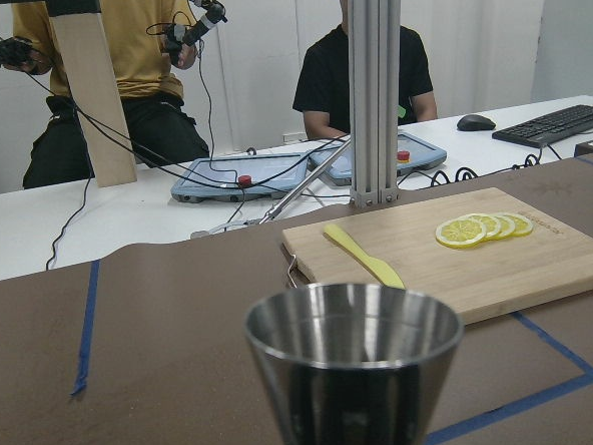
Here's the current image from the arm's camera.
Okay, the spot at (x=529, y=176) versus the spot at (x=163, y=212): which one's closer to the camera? Going with the spot at (x=529, y=176).
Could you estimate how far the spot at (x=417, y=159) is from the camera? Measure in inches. Somewhere near 42.6 inches.
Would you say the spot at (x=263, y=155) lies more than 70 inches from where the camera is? no
